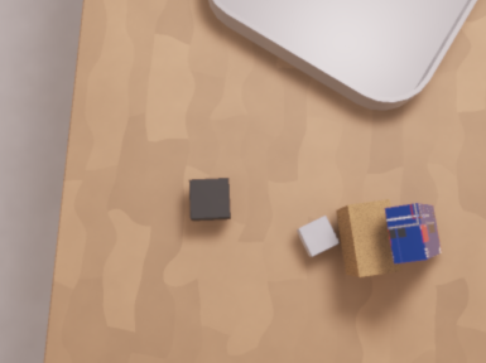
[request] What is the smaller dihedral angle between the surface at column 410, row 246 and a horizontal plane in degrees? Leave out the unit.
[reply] 22
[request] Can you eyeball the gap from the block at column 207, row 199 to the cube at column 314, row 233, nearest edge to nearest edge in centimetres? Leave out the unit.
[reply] 6.4
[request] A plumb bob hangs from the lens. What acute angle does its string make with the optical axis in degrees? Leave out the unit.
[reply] 6
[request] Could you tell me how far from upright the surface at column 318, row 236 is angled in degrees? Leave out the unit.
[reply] 90
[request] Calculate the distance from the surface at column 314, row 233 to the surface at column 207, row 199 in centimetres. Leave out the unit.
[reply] 10.5
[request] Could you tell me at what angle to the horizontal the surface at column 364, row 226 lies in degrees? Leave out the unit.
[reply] 0
